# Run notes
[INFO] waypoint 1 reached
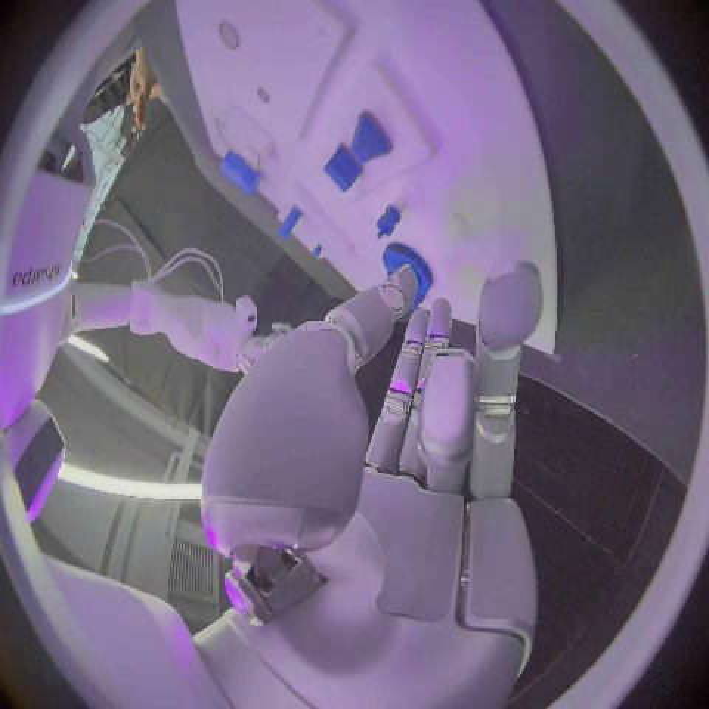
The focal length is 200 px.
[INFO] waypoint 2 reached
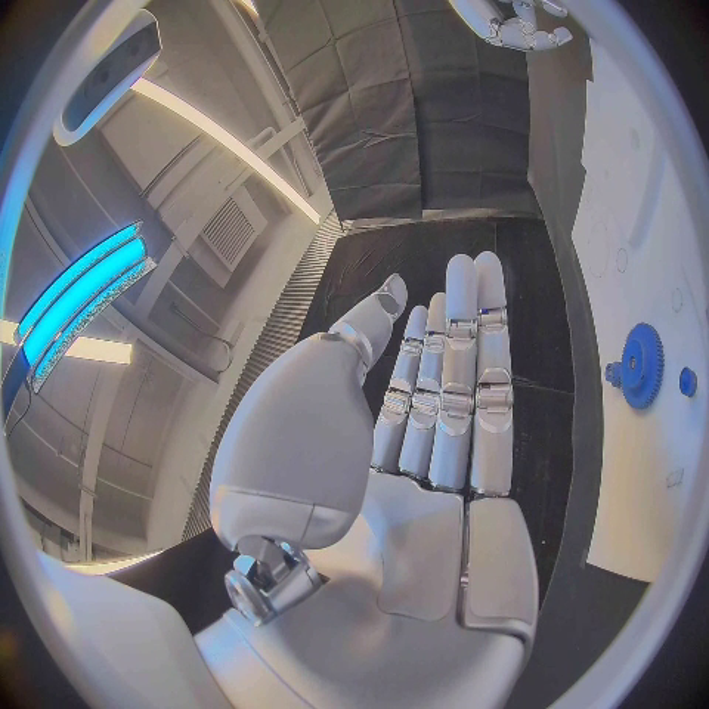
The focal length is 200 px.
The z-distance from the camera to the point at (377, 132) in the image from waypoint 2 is 85.3 cm.
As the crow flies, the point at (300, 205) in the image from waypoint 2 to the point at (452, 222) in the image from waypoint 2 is 129.9 cm.
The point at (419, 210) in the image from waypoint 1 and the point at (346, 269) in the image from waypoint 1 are 23.2 cm apart.
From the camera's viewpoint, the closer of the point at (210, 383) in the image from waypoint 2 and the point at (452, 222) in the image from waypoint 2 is the point at (452, 222) in the image from waypoint 2.
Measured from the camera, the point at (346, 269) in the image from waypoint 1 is 35.2 cm away.
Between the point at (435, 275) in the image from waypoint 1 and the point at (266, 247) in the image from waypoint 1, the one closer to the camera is the point at (435, 275) in the image from waypoint 1.
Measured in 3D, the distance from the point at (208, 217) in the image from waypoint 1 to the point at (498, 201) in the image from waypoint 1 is 147.2 cm.
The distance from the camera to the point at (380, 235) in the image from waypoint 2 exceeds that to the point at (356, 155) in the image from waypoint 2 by 25.0 cm.
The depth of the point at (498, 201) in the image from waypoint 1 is 8.3 cm.
